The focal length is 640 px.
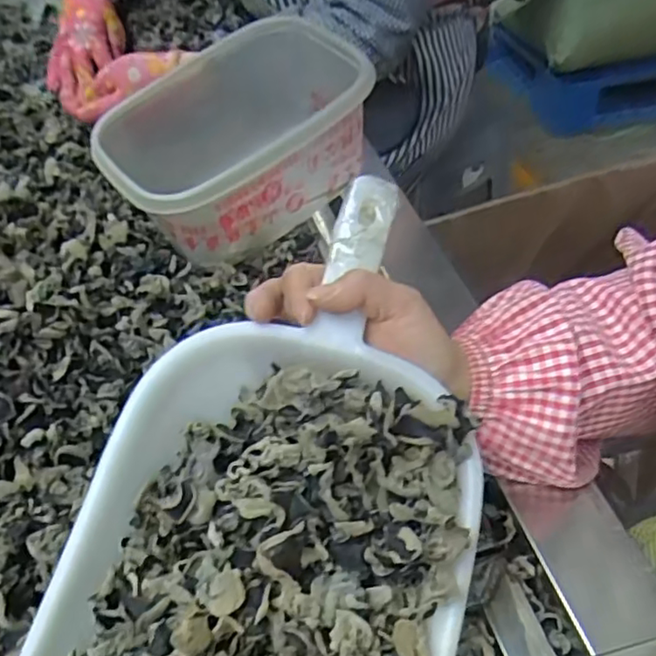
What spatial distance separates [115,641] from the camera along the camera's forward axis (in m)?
0.27

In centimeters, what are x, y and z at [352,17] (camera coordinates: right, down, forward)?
(2.3, -30.9, 69.2)

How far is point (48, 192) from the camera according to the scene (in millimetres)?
530

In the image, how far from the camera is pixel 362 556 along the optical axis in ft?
0.94

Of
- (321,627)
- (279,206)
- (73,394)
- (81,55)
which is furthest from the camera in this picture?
(81,55)

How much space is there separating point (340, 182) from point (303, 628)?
378 millimetres

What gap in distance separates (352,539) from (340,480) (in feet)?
0.11

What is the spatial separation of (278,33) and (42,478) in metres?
0.41

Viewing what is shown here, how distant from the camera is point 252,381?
0.34 m

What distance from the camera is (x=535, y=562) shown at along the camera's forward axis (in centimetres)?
33.7

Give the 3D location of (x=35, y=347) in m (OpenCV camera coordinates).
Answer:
(-0.179, 0.013, 0.383)

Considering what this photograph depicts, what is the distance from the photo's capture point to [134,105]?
1.750 ft

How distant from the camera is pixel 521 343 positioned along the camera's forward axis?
33.8cm

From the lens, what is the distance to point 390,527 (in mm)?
292

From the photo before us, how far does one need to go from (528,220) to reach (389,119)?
21.9cm

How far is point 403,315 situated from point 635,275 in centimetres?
15.1

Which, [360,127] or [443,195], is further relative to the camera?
[443,195]

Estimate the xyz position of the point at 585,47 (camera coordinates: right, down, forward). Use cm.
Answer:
(66.1, -71.1, 178.1)

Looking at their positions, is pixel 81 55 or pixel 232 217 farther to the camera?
pixel 81 55

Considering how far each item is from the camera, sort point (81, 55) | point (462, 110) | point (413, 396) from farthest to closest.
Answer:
point (462, 110) > point (81, 55) > point (413, 396)

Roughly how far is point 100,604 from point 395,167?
732 mm

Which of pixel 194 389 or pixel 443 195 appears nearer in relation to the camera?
pixel 194 389

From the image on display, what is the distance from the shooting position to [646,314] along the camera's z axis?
0.36 m
